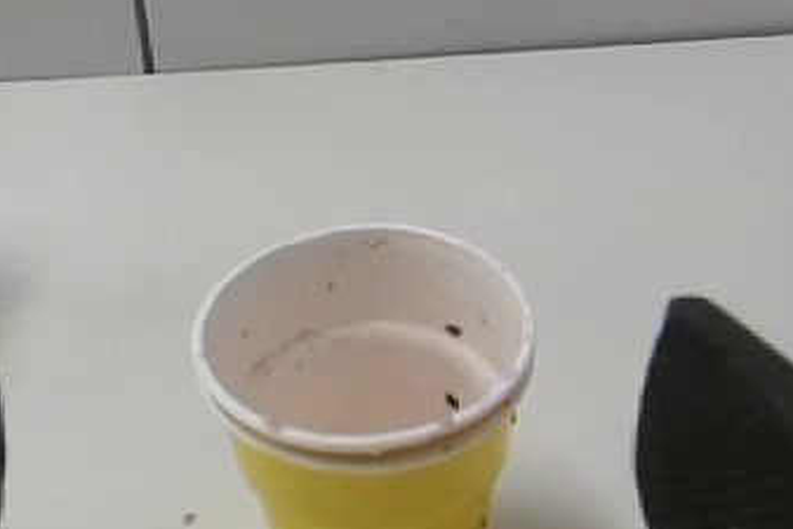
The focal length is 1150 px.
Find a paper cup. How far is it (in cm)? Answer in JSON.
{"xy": [365, 353], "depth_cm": 28.1}
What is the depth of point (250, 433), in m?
0.22
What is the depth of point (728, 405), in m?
0.10
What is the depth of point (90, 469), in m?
0.32
